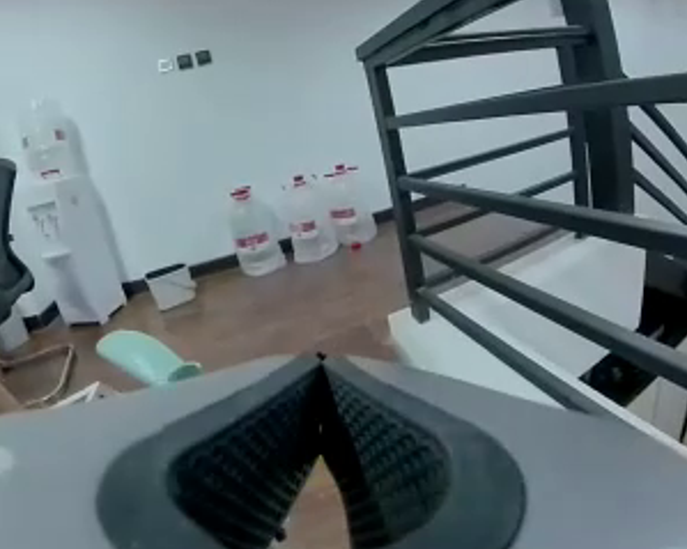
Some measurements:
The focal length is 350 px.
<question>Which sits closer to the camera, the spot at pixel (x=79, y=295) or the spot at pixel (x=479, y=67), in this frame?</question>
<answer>The spot at pixel (x=79, y=295).</answer>
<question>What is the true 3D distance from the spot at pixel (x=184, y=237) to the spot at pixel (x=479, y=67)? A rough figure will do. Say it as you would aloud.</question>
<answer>Eight feet.</answer>
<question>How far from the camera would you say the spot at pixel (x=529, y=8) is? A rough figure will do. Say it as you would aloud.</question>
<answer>Seven feet.</answer>
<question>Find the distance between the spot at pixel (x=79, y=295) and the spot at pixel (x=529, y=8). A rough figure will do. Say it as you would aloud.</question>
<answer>Twelve feet.</answer>
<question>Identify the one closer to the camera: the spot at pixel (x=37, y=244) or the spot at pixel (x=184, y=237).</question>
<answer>The spot at pixel (x=37, y=244).</answer>
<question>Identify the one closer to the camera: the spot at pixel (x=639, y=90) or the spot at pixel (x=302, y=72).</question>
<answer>The spot at pixel (x=639, y=90).</answer>
